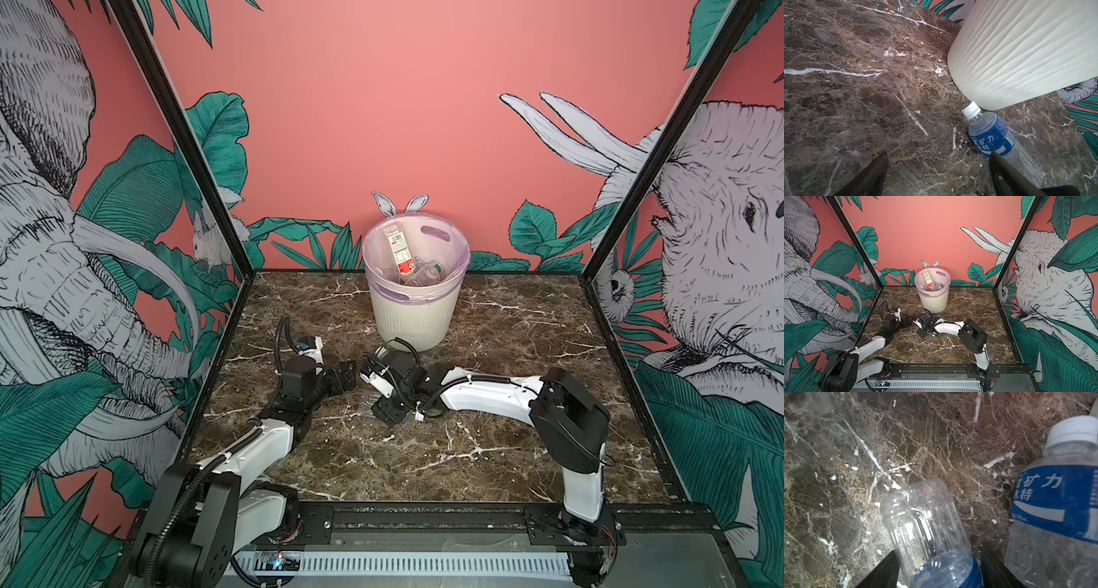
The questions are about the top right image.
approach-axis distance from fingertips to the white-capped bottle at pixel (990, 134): 6.9 centimeters.
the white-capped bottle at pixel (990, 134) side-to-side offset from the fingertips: 8.5 centimeters to the right.
